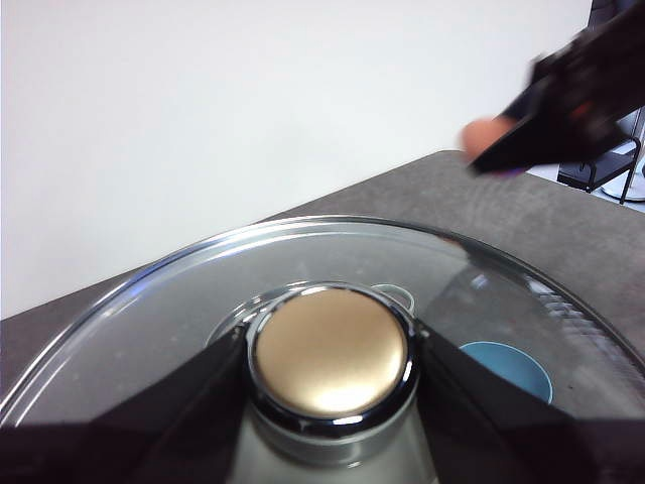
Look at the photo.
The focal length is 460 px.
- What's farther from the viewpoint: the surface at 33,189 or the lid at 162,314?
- The surface at 33,189.
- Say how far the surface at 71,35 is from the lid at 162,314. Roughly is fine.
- 66 centimeters.
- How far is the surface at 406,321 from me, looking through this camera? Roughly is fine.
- 11 centimeters.
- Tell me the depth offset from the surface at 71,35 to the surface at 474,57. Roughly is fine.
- 53 centimeters.
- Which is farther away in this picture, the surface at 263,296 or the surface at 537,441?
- The surface at 263,296.
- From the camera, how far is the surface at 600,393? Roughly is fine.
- 15 centimeters.
